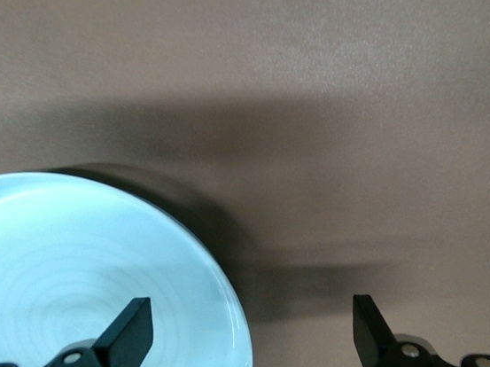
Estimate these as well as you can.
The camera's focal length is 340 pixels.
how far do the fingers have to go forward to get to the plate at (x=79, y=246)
Approx. 13 mm.
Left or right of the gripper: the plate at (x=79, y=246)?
Left.
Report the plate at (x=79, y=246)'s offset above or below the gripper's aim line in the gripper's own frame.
23 mm up.
